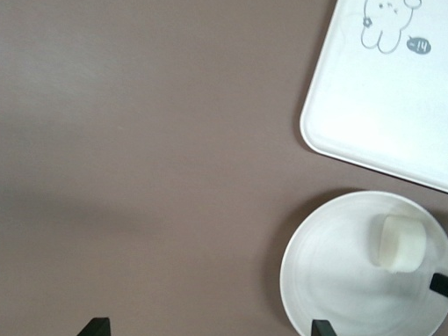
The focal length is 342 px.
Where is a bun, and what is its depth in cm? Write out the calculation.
Position in the image: (401, 242)
Edges: (398, 272), (407, 216)
Size in the image = sqrt((407 - 398)**2 + (272 - 216)**2) = 57 px
True size ~ 6.5 cm
Depth = focal length * true size / size in the image = 342 * 6.5 / 57 = 39.0 cm
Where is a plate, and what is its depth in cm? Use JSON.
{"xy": [343, 278], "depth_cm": 42.4}
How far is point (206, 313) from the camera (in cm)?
42.6
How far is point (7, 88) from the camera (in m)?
0.359
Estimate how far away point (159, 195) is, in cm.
39.2
